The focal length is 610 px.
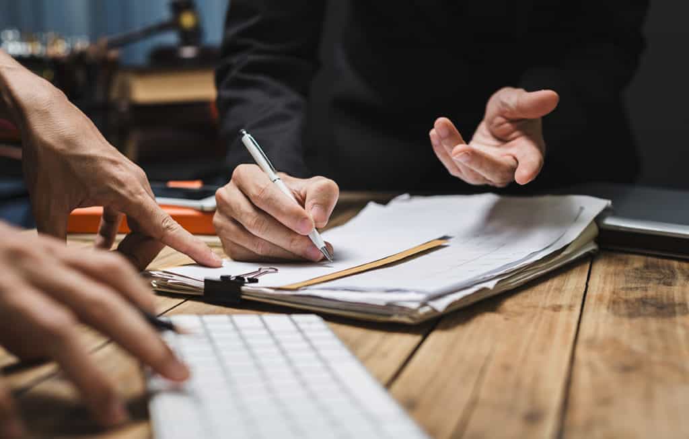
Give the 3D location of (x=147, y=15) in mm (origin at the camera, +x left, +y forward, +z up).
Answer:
(1000, 3105, 1031)

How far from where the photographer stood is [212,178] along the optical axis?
8.19ft

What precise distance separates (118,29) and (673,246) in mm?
2999

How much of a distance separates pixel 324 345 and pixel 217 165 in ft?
7.65

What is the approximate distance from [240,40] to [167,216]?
0.58 metres

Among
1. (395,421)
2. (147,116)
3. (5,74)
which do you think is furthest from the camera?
(147,116)

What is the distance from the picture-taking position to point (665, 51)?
199cm

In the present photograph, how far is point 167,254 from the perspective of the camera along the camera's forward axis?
0.79 meters

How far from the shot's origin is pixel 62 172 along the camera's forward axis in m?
0.66

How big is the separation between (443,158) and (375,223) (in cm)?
13

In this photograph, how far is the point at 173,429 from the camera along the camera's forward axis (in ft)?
1.08

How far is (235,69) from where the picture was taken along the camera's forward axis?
3.69 feet

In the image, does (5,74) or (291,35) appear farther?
(291,35)

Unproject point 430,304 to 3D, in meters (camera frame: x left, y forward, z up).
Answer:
(-0.08, 0.53, -0.07)

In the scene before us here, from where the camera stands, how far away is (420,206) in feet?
3.08

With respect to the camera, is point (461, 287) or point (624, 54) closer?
point (461, 287)

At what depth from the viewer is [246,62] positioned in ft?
3.65

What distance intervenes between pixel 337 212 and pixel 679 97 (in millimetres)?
1487

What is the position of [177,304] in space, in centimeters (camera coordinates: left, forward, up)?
(16, 60, -8)

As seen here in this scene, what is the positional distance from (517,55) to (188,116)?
164cm

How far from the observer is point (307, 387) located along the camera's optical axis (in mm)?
380

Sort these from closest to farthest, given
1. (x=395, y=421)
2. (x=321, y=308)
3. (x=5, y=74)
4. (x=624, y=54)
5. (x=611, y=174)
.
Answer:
(x=395, y=421), (x=321, y=308), (x=5, y=74), (x=624, y=54), (x=611, y=174)

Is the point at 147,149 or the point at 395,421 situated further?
the point at 147,149
